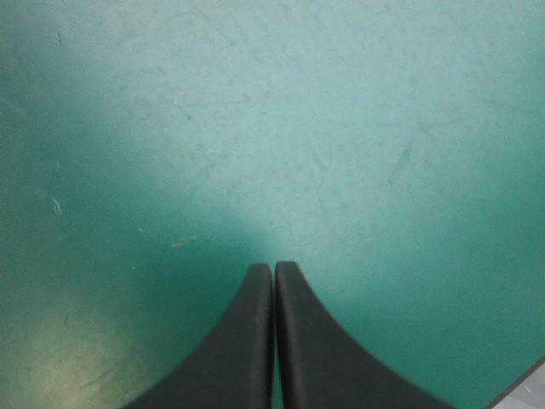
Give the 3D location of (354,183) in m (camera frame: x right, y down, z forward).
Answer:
(0.036, 0.000, 0.177)

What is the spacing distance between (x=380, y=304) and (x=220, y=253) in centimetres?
6.8

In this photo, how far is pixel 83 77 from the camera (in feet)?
0.55

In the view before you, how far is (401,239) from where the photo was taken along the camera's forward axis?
176 millimetres

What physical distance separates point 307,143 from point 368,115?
0.097 feet

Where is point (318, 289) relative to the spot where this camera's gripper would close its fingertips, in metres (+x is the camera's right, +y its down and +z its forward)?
(0.018, 0.011, 0.050)

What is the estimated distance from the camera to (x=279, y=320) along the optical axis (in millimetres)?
99

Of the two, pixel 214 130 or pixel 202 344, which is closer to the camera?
pixel 202 344

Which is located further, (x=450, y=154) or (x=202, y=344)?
(x=450, y=154)

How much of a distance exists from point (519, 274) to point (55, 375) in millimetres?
188

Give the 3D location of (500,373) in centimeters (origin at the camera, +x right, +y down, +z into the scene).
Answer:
(9.5, 7.8, 17.5)

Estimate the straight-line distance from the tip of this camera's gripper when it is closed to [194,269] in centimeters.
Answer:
5.4

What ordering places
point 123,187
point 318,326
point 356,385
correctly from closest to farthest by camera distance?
point 356,385 → point 318,326 → point 123,187

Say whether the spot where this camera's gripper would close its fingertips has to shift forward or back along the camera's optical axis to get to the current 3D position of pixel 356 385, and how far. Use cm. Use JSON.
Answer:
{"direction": "back", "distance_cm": 5.8}

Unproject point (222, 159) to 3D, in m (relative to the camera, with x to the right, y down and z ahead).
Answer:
(-0.019, -0.010, 0.171)

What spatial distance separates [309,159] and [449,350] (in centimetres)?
9.6

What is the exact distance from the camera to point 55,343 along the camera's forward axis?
0.15 m

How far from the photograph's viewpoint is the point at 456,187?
0.18 m

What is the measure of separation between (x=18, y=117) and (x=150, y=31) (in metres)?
0.06

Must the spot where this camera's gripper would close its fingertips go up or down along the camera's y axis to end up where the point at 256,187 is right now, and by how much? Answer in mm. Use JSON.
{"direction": "up", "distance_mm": 30}

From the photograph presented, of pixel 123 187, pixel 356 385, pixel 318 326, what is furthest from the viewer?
pixel 123 187

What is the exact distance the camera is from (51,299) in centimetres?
15.6

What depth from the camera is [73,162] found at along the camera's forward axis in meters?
0.16

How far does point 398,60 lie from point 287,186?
7.5 centimetres

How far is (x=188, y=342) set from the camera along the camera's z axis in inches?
6.32

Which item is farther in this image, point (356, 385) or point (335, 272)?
point (335, 272)

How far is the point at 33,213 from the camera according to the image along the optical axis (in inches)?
6.26
